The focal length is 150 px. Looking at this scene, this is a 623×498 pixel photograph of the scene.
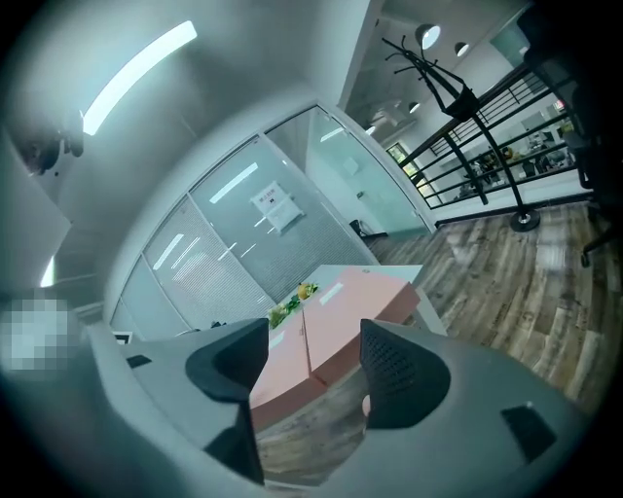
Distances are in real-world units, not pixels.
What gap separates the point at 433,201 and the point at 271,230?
6.877 feet

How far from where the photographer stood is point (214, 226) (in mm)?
1441

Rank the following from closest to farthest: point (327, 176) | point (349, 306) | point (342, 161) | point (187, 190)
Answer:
point (349, 306) < point (187, 190) < point (342, 161) < point (327, 176)

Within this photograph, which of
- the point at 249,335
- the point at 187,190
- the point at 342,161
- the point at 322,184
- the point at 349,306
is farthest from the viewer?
the point at 322,184

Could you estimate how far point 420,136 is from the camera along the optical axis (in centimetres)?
308.9

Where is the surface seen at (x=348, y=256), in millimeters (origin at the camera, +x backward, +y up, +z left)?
(-1572, -95, -430)

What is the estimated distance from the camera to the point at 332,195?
129.22 inches

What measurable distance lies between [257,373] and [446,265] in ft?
5.320

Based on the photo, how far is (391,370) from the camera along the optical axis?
0.057 m

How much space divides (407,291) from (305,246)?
4.302 ft

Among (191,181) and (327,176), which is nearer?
(191,181)

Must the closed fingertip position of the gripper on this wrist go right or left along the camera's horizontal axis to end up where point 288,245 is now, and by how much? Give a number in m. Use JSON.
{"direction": "left", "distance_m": 0.211}

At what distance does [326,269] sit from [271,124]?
185.0 cm

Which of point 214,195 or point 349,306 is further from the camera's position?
point 214,195

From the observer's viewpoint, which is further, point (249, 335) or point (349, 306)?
point (349, 306)

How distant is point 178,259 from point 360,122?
5155 millimetres

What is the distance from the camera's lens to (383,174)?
1.718 meters

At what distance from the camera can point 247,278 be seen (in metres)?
1.466

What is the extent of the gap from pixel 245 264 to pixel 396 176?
2.078 m

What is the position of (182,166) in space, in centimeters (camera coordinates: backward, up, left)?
(-139.3, 104.5, 163.8)

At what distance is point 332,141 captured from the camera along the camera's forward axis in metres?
1.962

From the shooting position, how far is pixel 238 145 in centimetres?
143.8

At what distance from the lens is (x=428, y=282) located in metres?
1.092

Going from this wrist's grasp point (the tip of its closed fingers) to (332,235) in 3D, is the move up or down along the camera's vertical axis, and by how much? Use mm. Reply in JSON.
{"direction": "up", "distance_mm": 179}

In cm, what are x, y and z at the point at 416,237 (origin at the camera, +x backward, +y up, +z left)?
(-186.1, 14.3, -154.9)

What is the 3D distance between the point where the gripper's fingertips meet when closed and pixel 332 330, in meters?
0.216

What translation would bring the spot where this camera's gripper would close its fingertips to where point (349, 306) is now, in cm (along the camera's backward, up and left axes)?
(-20.9, -8.3, -9.9)
